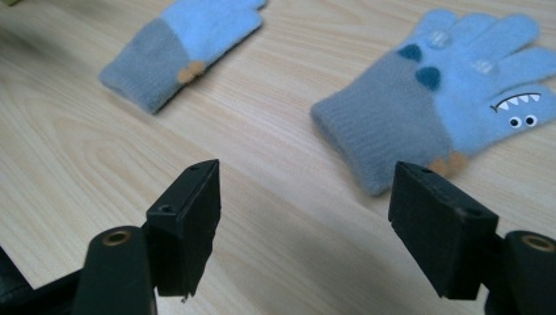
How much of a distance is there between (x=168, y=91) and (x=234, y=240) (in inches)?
4.07

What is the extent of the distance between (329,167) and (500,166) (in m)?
0.078

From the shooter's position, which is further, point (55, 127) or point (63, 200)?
point (55, 127)

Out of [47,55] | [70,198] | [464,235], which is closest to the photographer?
[464,235]

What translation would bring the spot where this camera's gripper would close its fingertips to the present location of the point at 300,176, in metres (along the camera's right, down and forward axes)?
(0.003, 0.003, 0.035)

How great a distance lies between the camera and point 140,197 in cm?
15.8

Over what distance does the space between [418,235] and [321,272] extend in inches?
2.22

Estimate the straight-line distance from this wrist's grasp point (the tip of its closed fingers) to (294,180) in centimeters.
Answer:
3.5

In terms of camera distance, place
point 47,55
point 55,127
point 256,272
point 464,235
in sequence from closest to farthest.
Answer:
point 464,235, point 256,272, point 55,127, point 47,55

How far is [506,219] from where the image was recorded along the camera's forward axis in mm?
120

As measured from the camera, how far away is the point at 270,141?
0.160m

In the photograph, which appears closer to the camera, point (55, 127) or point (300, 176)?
point (300, 176)

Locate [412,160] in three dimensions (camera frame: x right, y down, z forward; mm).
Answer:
(60, 2, 127)

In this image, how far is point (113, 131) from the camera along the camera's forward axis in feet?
0.608

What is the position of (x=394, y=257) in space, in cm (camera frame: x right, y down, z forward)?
(5.0, 4.3, 12.1)

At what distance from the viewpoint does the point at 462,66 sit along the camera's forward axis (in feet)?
0.479

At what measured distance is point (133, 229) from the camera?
0.065 metres

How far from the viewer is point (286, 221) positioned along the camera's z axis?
0.451 ft

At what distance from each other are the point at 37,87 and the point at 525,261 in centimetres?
30.0

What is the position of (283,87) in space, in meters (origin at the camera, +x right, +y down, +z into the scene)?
(0.004, -0.043, 0.177)

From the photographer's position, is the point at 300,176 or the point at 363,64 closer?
the point at 300,176

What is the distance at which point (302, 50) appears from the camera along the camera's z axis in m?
0.189

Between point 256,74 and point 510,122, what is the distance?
0.140 m

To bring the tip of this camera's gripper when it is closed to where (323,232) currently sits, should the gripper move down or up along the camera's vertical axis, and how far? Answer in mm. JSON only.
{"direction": "down", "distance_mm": 28}

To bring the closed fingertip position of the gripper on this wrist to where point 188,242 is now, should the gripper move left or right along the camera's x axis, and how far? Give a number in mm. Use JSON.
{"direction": "left", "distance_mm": 30}

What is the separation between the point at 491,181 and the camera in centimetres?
12.9

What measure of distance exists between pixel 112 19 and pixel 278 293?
10.43 inches
